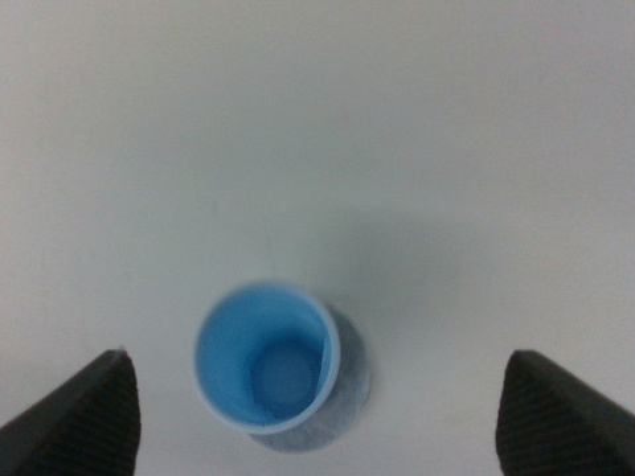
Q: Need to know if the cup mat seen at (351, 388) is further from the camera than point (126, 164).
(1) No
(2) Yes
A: (1)
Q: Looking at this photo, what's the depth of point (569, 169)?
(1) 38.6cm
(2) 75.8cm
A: (1)
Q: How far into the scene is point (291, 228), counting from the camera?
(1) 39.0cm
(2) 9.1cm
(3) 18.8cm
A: (1)
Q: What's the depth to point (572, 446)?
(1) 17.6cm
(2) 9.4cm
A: (2)
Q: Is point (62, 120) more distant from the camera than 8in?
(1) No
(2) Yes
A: (2)
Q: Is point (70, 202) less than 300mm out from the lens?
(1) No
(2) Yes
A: (1)
